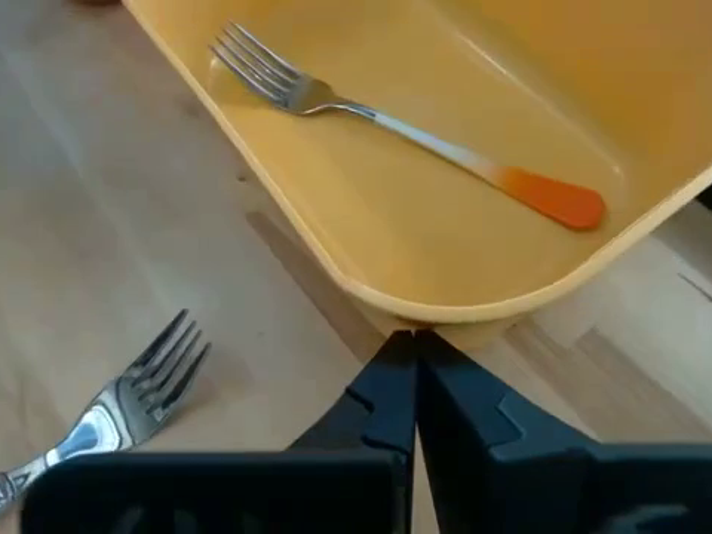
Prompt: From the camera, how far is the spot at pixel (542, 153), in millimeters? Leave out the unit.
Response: 190

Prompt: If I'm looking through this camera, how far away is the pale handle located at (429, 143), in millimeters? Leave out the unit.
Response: 196

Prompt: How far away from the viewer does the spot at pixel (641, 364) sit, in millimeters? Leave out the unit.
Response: 157

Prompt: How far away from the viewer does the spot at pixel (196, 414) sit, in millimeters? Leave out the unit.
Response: 162

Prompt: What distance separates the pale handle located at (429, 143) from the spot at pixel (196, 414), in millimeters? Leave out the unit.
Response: 134

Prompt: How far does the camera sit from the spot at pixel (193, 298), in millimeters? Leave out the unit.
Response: 180

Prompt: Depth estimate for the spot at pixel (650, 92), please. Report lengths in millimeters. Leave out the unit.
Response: 168

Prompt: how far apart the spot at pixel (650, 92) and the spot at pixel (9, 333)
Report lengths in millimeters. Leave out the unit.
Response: 249

